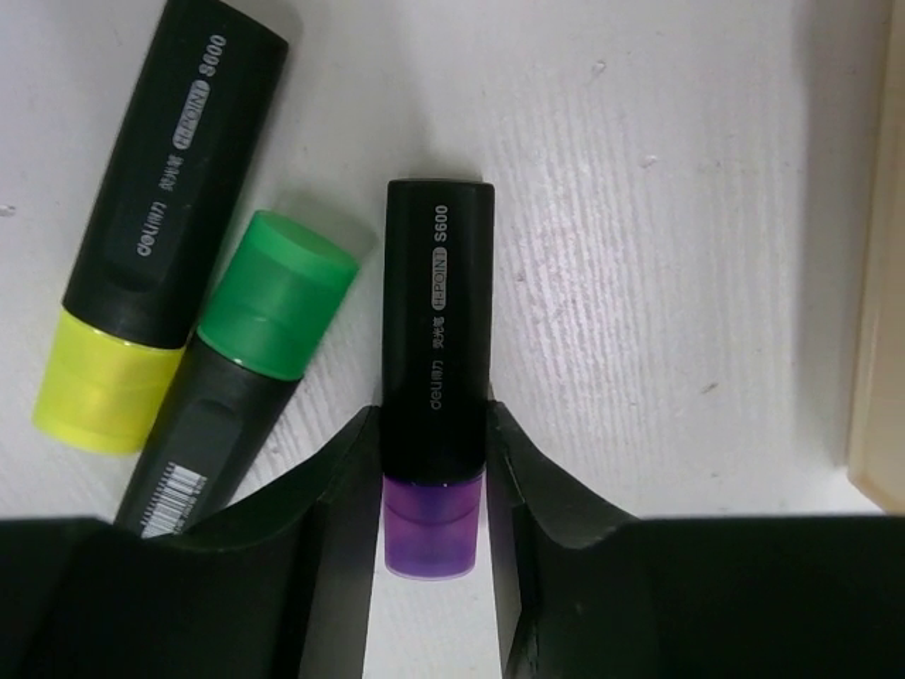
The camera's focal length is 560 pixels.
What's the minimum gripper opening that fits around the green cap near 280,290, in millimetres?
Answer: 25 mm
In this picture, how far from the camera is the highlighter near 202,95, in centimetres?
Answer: 10.9 cm
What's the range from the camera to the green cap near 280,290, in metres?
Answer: 0.120 m
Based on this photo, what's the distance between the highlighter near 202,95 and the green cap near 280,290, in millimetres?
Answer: 41 mm
